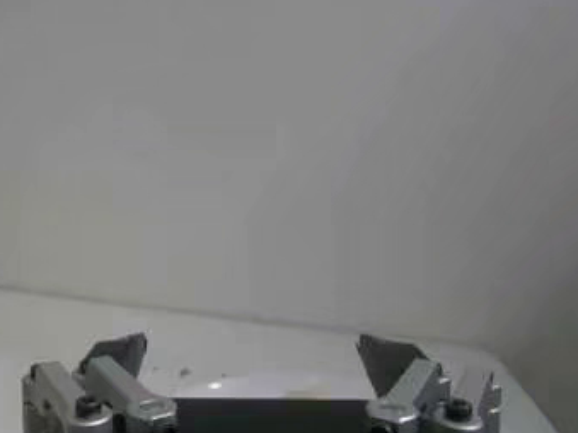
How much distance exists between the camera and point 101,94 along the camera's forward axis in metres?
0.64

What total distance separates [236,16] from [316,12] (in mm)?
88

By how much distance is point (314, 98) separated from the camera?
63.0cm

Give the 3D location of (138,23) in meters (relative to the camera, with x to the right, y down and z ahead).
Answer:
(-0.173, -0.222, 0.623)

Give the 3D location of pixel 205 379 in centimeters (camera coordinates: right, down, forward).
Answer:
(-8.1, 15.5, 52.8)

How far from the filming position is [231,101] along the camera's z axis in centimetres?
63.4

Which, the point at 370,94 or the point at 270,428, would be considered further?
the point at 370,94

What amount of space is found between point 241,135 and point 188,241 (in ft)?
0.47

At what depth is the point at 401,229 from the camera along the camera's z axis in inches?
25.81

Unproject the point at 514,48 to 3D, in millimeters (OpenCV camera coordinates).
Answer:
(234, -177, 614)

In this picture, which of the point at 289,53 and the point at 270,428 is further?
the point at 289,53

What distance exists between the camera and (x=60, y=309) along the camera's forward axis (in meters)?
0.64

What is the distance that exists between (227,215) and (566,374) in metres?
0.43

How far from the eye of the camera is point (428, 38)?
614 millimetres

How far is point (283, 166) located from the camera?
646mm

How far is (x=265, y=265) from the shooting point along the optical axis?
0.67m

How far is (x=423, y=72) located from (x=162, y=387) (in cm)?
42.3

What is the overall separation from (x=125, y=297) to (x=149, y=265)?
5.4cm

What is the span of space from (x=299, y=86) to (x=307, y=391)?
1.066 ft

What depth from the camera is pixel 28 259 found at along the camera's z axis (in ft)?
2.23

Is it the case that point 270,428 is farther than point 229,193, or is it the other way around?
point 229,193
